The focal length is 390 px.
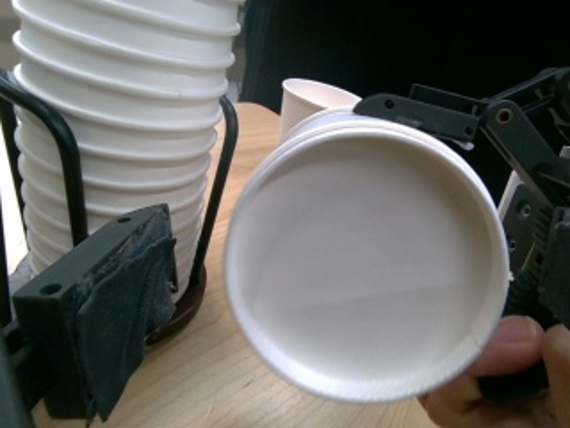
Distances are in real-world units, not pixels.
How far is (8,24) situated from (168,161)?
1.53m

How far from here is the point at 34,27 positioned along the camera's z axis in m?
0.15

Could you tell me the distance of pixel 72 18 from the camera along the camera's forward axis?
0.463ft

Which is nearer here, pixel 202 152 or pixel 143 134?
pixel 143 134

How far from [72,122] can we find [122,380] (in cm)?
11.8

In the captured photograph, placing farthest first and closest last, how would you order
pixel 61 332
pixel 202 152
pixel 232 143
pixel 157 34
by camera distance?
pixel 232 143, pixel 202 152, pixel 157 34, pixel 61 332

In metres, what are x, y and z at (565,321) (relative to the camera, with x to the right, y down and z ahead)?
(0.062, 0.024, 0.080)

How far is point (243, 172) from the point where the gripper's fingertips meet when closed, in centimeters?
32.9

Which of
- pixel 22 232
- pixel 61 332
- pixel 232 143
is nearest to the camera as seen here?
pixel 61 332

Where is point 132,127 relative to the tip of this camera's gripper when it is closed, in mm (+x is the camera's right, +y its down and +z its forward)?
(-80, -42, 47)

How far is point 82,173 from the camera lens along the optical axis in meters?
0.17

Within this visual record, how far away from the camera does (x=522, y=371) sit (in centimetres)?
12.6

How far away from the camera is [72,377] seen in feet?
0.21

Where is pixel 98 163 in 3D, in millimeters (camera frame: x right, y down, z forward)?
(-76, -21, 166)

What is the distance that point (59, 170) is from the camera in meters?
0.17

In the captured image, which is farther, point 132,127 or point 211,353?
point 211,353

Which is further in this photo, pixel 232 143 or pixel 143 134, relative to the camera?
pixel 232 143

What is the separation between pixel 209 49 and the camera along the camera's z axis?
16.1cm

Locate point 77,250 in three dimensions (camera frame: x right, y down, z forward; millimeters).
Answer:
(-38, 7, 74)

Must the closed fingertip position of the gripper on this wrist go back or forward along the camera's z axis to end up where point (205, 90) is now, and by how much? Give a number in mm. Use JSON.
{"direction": "forward", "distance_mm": 58}

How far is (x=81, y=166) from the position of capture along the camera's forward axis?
164mm

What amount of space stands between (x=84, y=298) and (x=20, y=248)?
238 mm

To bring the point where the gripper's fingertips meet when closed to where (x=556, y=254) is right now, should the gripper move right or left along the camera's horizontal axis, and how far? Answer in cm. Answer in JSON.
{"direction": "right", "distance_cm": 4.2}

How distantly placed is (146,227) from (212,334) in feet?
0.56

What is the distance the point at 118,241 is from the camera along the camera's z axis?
7.7 cm

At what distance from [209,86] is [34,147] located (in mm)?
76

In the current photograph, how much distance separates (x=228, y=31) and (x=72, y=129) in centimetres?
7.4
